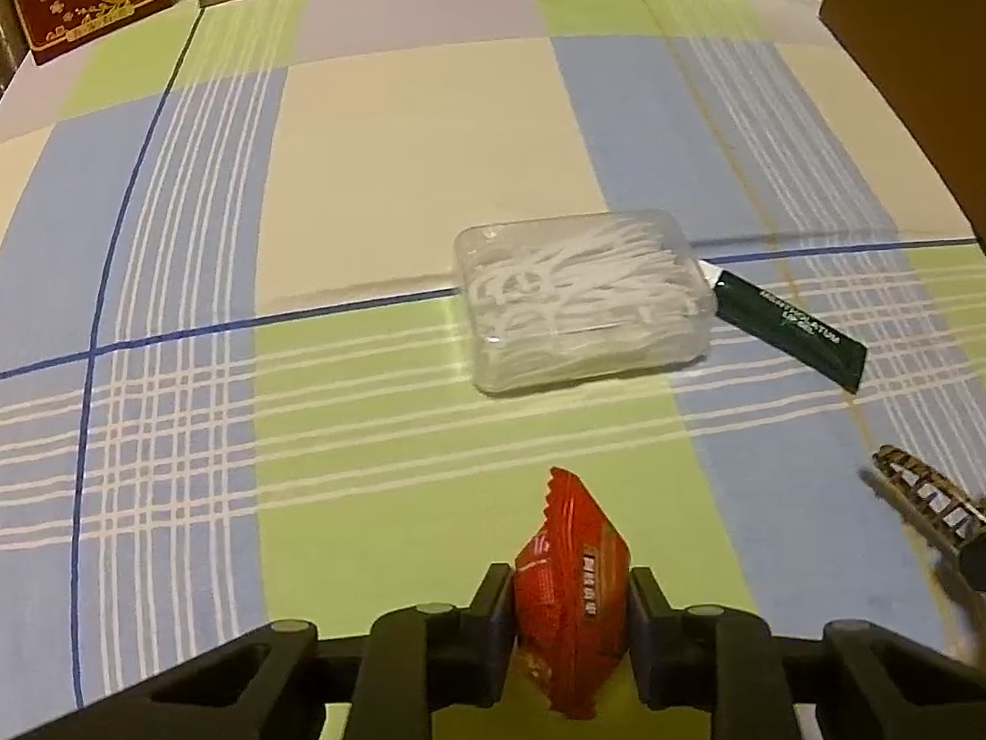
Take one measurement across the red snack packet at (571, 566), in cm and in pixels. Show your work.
True span ≈ 5.1 cm
Edge pixels: (567, 717), (575, 475)
Apparent span = sqrt((575 - 567)^2 + (717 - 475)^2) = 242 px
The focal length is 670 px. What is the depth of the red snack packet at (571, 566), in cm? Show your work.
Depth = focal length * true span / apparent span = 670 * 5.1 / 242 = 14.1 cm
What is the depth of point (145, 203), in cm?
24.4
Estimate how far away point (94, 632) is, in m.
0.165
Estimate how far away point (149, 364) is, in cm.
21.1
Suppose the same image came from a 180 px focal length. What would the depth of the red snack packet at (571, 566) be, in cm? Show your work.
Depth = focal length * true span / apparent span = 180 * 5.1 / 242 = 3.8 cm
